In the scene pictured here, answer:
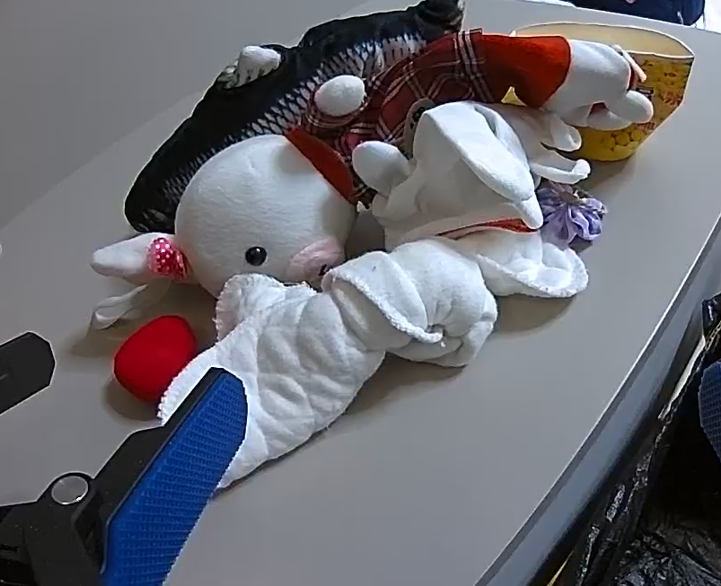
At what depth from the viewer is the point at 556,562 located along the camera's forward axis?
0.244 metres

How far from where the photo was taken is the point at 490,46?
21.5 centimetres

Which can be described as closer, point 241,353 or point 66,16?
point 241,353

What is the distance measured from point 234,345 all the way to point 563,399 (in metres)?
0.130

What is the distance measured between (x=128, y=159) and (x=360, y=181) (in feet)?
1.029

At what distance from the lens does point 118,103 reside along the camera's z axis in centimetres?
48.7

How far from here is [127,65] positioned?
474 millimetres

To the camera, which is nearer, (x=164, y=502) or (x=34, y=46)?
(x=164, y=502)

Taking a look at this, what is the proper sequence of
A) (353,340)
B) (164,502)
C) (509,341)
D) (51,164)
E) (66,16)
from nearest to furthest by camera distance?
(164,502), (353,340), (509,341), (66,16), (51,164)

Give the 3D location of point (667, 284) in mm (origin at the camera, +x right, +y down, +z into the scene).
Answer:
(137, -1, 222)

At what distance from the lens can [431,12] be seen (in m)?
0.253

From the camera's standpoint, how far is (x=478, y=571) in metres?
0.168

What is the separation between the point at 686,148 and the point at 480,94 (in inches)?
5.92

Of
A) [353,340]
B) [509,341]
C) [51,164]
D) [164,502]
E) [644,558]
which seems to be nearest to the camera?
[164,502]

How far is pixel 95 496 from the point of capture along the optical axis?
0.251 ft

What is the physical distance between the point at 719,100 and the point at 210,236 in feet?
1.092

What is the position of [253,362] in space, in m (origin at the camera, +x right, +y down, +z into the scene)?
(-0.042, 0.028, 0.214)

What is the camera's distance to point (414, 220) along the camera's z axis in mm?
241

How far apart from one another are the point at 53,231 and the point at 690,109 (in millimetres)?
499

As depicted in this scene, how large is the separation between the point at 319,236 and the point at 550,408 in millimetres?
126

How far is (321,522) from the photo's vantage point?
19.6 centimetres

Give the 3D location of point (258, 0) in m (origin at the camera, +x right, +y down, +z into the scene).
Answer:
(-0.123, -0.307, 0.530)

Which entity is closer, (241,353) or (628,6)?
(241,353)
